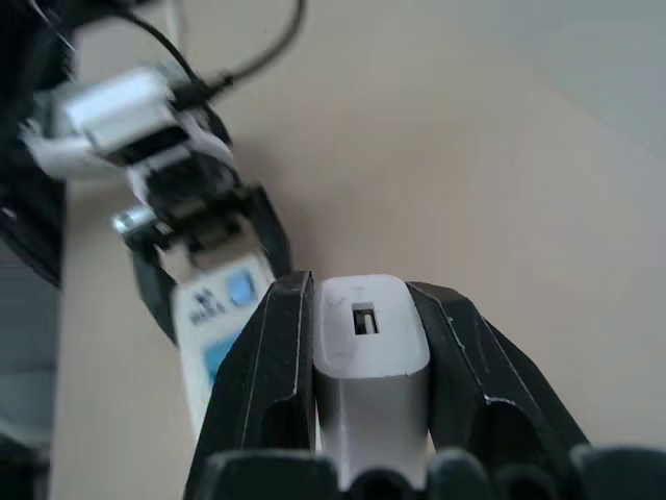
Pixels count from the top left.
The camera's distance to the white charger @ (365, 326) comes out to 8 centimeters.
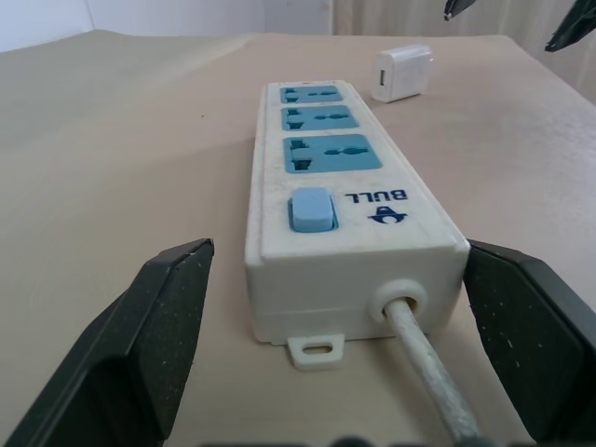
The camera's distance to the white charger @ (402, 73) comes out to 27 centimeters.
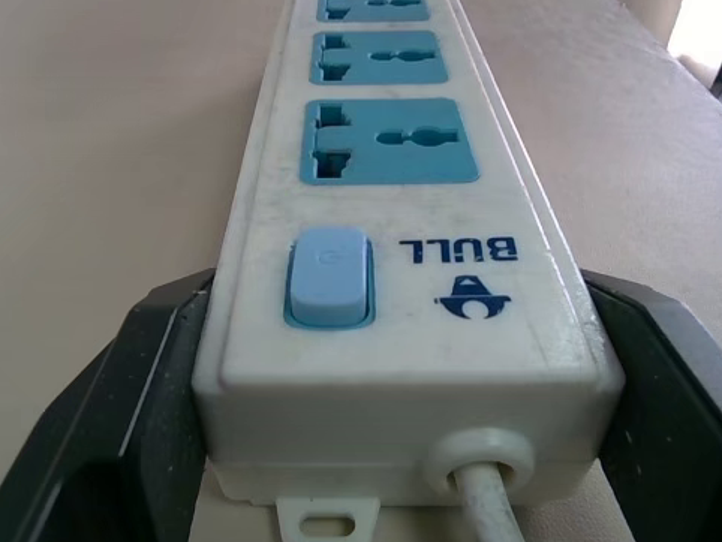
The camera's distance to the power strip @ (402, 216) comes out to 10 centimeters.
